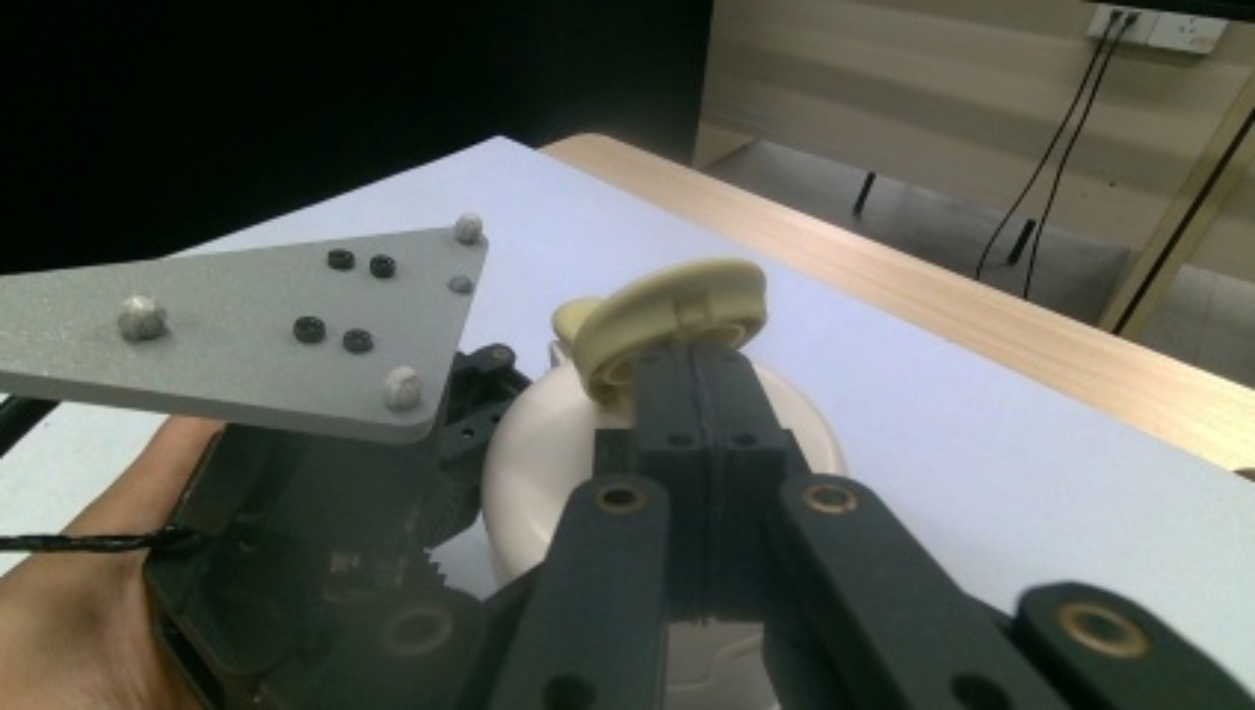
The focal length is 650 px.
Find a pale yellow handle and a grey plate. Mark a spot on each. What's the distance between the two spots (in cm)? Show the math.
Pale yellow handle: pixel (673, 326), depth ~ 9.9 cm
Grey plate: pixel (253, 323), depth ~ 9.4 cm
Difference across the image ~ 6.2 cm
Depth difference = 9.9 - 9.4 = 0.5 cm
Distance = sqrt(difference across the image**2 + depth difference**2) = sqrt(6.2**2 + 0.5**2) = 6.2 cm
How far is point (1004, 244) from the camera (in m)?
1.629
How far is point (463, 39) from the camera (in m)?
0.856
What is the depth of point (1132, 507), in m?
0.258
